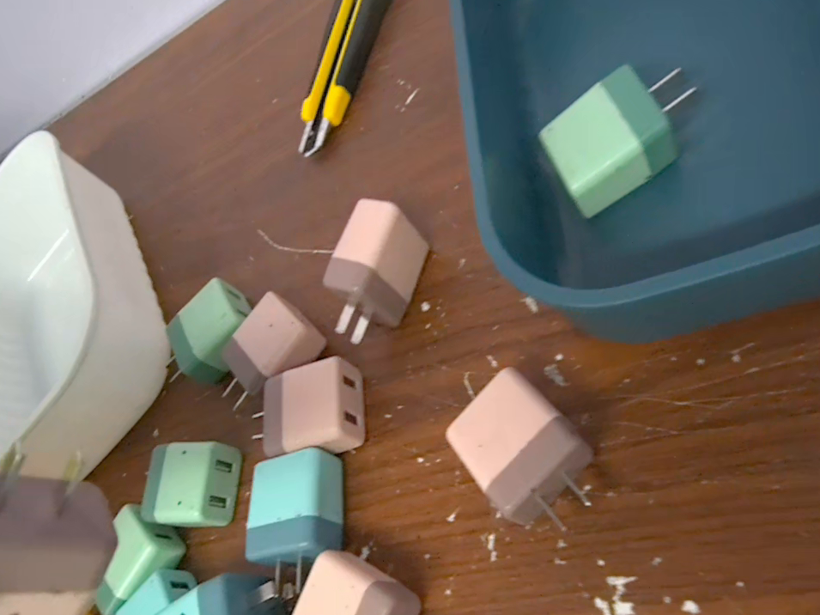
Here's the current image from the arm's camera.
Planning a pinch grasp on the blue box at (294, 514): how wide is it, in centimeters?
~4.9 centimeters
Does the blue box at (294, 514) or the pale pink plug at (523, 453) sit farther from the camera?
The blue box
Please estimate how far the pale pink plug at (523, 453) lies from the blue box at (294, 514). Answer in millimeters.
~117 millimeters
